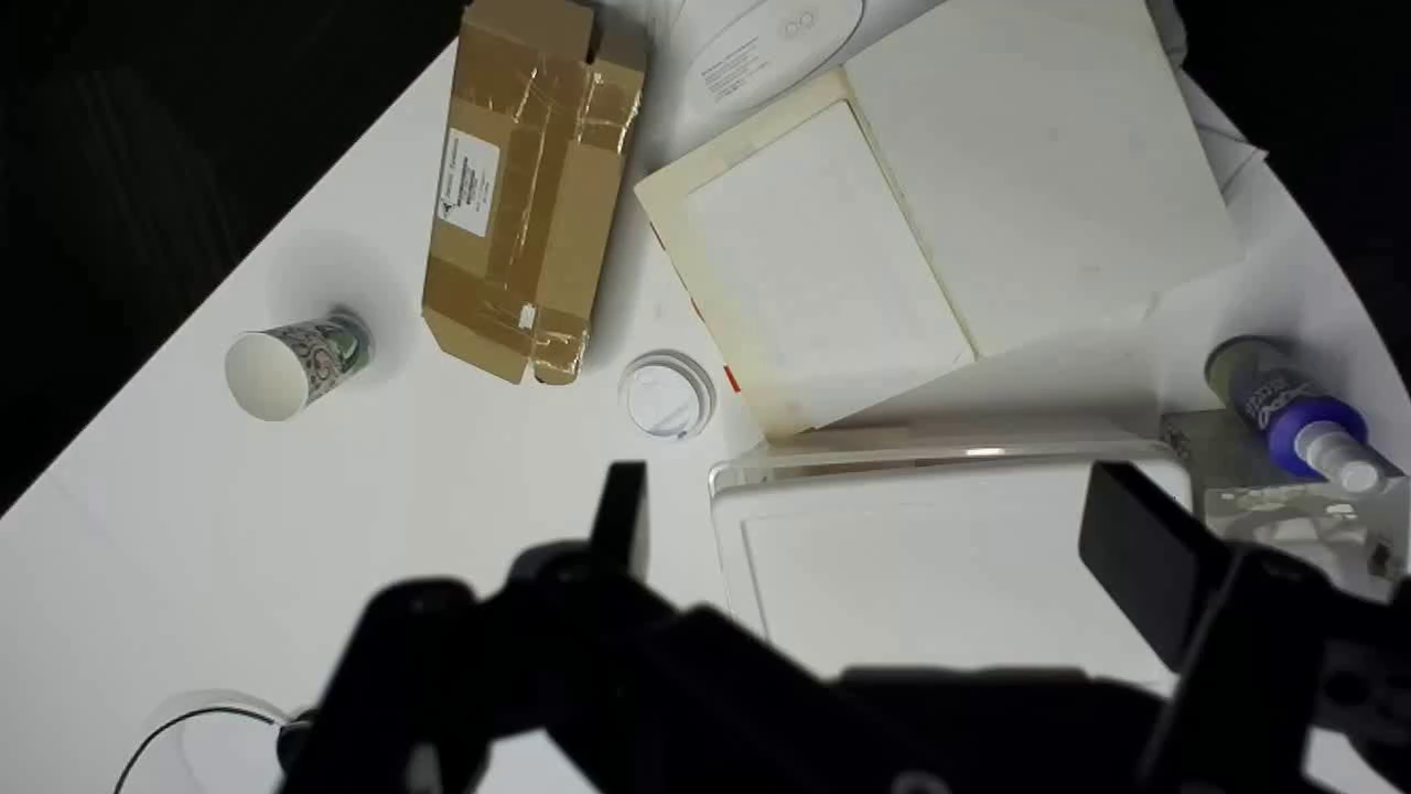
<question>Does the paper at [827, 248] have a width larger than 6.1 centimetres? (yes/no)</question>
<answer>Yes</answer>
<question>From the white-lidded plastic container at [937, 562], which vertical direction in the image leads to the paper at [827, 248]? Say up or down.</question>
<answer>Up</answer>
